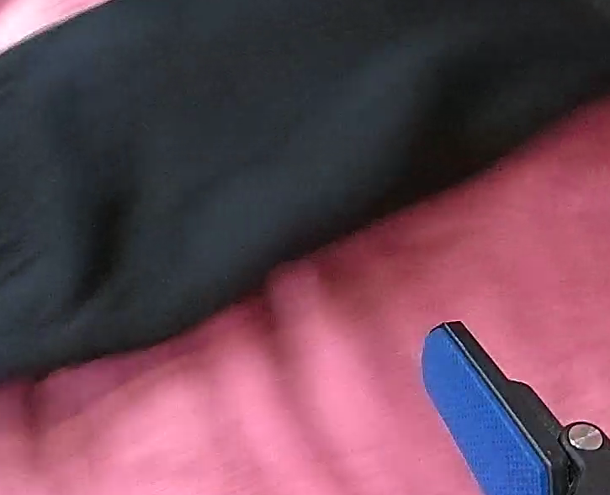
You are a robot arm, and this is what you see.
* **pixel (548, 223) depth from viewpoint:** 175 millimetres.
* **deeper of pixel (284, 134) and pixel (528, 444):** Pixel (284, 134).
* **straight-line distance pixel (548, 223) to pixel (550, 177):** 19 millimetres.
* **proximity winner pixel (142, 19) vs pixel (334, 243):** Pixel (334, 243).
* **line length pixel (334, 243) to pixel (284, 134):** 51 millimetres.
